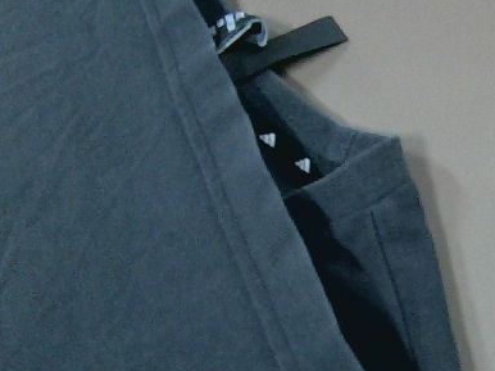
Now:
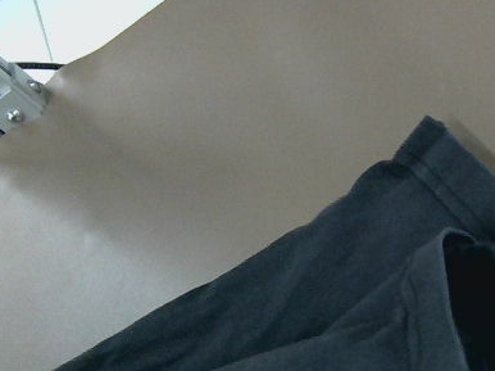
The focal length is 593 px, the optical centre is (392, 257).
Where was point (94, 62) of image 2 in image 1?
out of view
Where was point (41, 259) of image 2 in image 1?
out of view
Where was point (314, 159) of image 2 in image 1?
out of view
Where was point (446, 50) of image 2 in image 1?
out of view
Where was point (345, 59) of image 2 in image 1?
out of view
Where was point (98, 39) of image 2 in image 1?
out of view
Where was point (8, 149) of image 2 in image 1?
out of view
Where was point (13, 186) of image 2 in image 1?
out of view
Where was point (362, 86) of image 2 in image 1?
out of view
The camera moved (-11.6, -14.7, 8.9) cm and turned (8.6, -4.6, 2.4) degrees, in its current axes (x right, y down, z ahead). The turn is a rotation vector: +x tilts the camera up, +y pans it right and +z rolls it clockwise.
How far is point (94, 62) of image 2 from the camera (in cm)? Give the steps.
Same point in image 1: out of view, so can't triangulate
Estimated depth ≈ 41.7 cm
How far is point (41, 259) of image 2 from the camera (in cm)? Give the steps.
Same point in image 1: out of view, so can't triangulate
Estimated depth ≈ 34.5 cm
